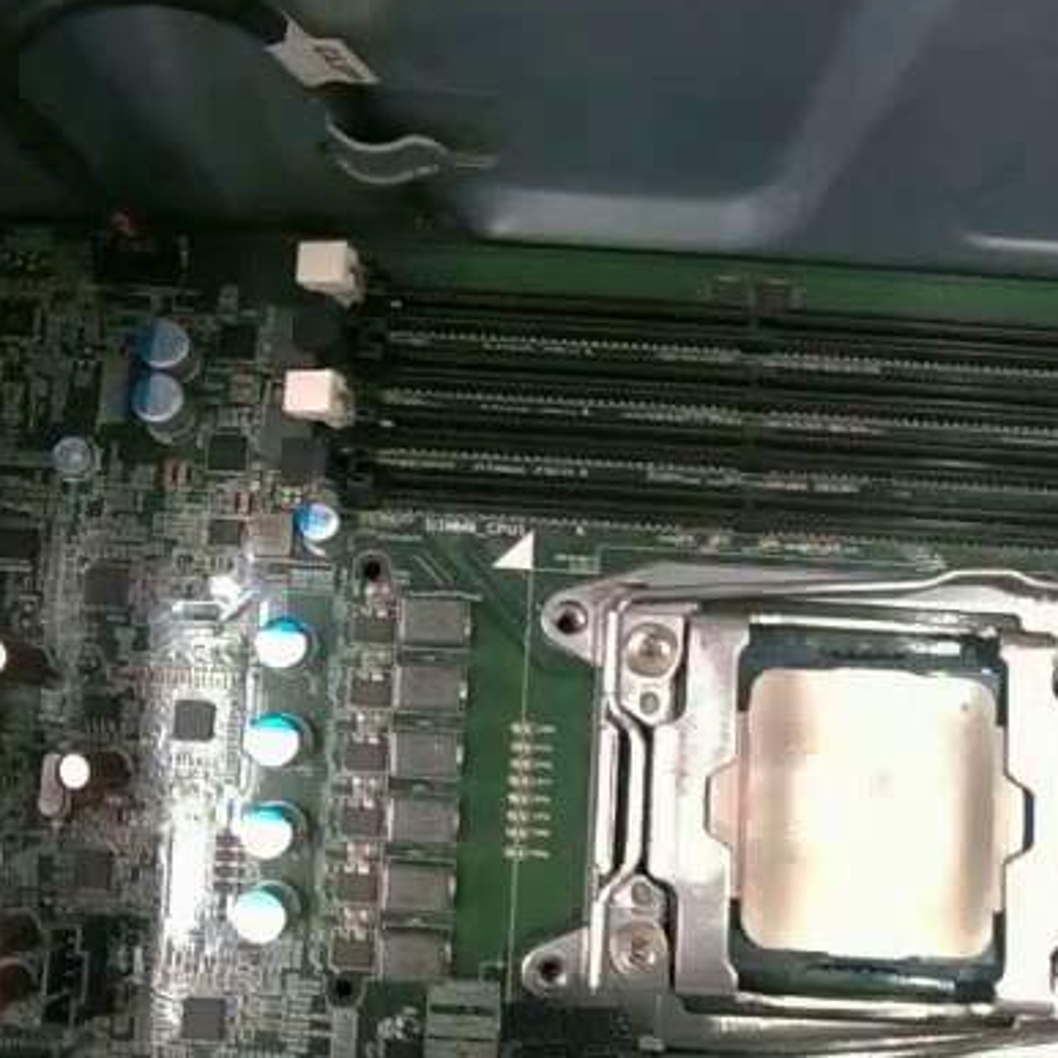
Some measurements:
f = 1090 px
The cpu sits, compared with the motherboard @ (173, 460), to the right in the photo.
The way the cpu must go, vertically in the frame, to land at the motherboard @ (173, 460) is up.
